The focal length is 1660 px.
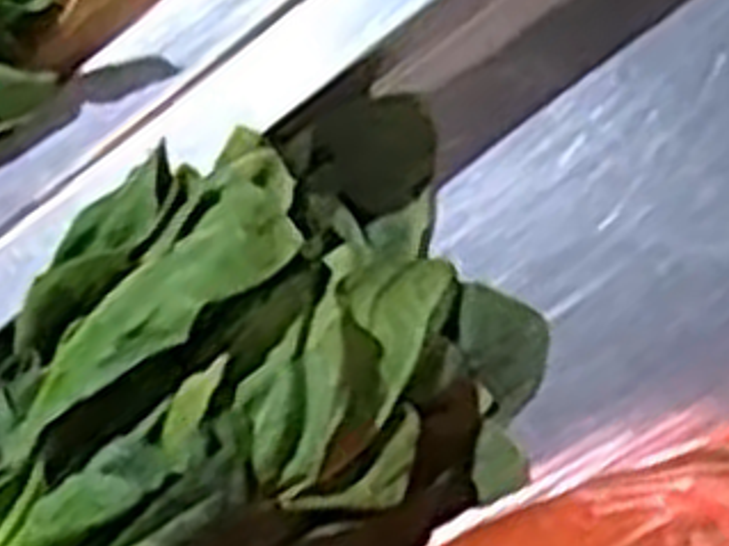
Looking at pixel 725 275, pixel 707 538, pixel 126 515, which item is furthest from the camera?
pixel 725 275

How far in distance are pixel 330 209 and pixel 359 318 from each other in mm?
51

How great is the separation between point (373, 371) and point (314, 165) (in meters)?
0.08

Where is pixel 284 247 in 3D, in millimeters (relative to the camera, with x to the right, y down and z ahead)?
(-25, -8, 515)

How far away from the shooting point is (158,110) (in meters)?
0.53

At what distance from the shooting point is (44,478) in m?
0.51

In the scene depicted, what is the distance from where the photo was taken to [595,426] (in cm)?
57.6

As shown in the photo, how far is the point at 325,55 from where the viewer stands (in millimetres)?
531

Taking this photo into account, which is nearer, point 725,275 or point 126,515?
point 126,515

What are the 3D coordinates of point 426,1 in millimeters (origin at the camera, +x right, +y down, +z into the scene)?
(19, -85, 528)

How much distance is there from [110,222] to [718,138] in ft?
0.68

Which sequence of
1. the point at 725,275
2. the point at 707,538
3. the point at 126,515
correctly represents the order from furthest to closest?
the point at 725,275
the point at 126,515
the point at 707,538

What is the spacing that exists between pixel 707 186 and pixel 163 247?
0.615ft

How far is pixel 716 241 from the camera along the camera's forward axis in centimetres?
57.1

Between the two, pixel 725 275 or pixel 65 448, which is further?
pixel 725 275

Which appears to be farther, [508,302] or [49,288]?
[508,302]

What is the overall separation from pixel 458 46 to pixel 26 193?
6.57 inches

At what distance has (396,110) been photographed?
22.81 inches

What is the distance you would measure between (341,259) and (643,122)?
0.385ft

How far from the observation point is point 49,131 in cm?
53.7

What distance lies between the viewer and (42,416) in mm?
501

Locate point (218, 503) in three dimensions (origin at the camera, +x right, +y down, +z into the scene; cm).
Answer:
(-4.4, 6.9, 49.2)

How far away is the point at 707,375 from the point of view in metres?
0.57
